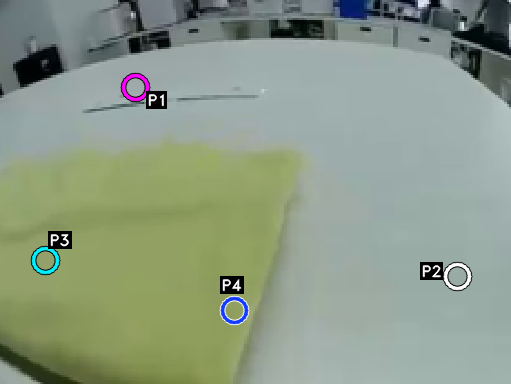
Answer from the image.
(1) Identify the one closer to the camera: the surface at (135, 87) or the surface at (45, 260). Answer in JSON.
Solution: {"result": "surface at (45, 260)"}
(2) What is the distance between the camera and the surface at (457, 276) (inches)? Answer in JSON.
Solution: {"result_in": 6.3}
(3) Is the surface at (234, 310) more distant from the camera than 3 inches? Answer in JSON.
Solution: {"result": true}
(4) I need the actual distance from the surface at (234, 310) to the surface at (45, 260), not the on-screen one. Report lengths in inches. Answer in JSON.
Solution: {"result_in": 4.9}
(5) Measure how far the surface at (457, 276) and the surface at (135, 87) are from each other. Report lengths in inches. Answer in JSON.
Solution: {"result_in": 23.0}
